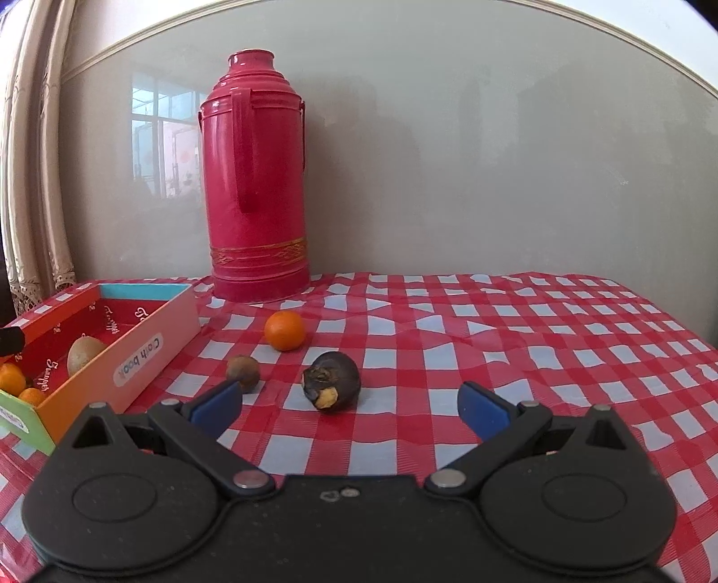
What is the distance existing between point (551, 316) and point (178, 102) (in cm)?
70.8

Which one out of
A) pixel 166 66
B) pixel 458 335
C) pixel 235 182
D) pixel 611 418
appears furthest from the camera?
pixel 166 66

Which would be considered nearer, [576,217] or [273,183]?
[273,183]

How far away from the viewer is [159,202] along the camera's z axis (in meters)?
0.551

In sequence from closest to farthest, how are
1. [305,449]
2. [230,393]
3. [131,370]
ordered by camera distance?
[230,393] → [305,449] → [131,370]

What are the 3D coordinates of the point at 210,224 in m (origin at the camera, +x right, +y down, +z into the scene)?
(-0.197, -0.111, 0.426)

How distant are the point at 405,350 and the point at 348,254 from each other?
11.12 inches

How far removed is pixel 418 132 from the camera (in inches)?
18.78

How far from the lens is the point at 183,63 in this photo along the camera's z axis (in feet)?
1.468

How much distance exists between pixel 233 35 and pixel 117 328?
531 millimetres

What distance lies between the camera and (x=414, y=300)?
427 mm

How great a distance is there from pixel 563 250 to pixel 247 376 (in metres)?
0.562

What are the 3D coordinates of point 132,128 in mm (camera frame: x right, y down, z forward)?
(-446, -358, 497)

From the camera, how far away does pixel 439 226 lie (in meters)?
0.528

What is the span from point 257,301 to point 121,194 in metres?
0.437

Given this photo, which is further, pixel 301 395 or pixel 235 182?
pixel 235 182

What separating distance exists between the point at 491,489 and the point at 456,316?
34.7 centimetres

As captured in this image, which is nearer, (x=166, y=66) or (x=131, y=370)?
(x=131, y=370)

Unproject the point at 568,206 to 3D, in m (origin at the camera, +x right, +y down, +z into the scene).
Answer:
(0.388, -0.176, 0.487)

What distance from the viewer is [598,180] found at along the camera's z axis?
1.511 ft

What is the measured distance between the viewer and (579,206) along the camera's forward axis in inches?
19.05

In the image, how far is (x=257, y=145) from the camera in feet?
1.188

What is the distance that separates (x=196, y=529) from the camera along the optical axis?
4.0 centimetres
